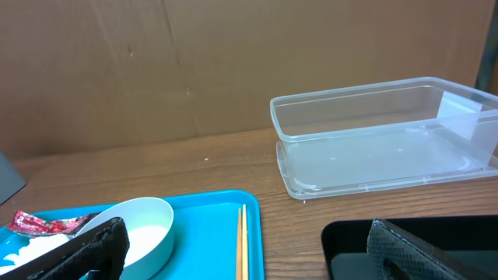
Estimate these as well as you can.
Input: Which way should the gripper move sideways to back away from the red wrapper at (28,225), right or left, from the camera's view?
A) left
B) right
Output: B)
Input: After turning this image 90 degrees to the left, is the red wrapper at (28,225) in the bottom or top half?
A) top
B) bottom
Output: B)
